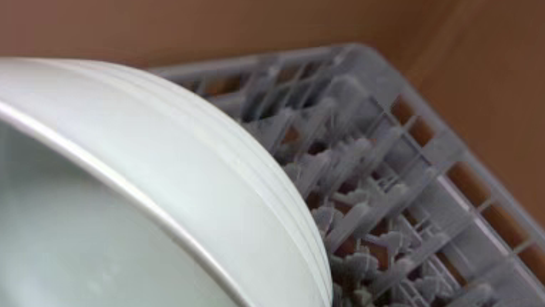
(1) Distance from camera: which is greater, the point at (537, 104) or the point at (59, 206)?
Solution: The point at (537, 104) is the farther one.
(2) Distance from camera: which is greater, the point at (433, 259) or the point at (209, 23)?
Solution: The point at (433, 259) is the farther one.
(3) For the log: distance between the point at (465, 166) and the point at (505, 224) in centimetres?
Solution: Close to 7.0 centimeters.
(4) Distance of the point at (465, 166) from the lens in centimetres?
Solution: 45.5 centimeters, roughly.
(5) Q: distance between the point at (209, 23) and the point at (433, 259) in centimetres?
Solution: roughly 30.9 centimeters
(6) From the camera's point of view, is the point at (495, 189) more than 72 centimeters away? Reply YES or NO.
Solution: NO
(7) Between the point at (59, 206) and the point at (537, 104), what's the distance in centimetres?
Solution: Close to 52.8 centimeters.
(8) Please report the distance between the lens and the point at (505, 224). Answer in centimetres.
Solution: 43.8 centimeters or so.
